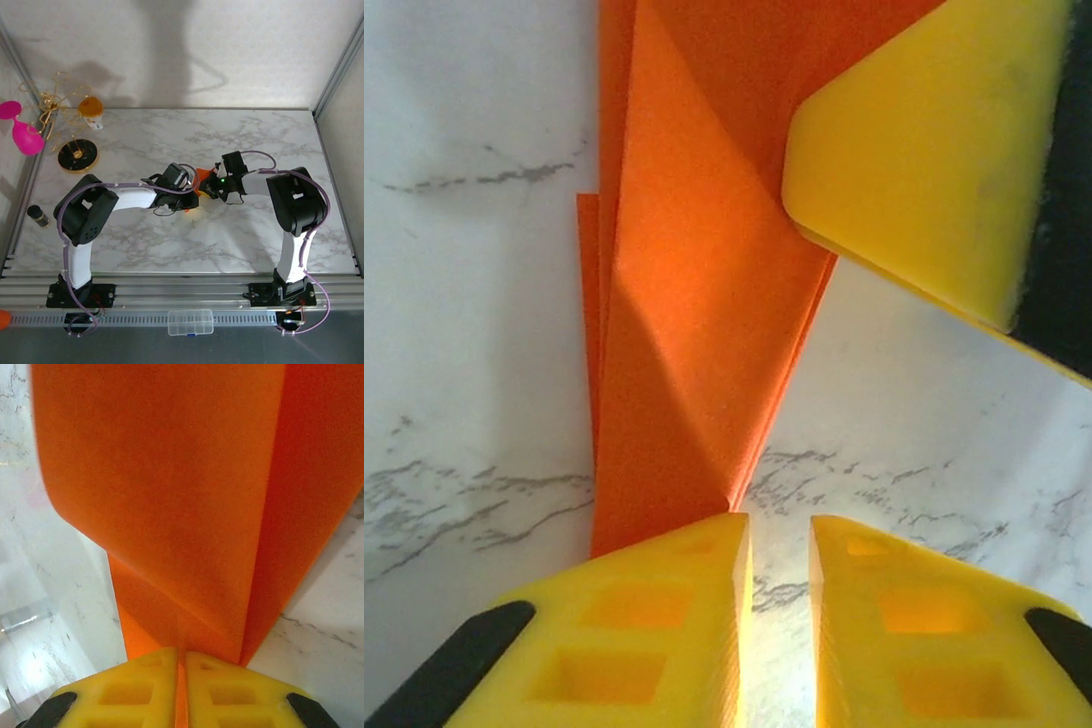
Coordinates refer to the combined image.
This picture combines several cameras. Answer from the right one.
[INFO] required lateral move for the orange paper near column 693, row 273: Left.
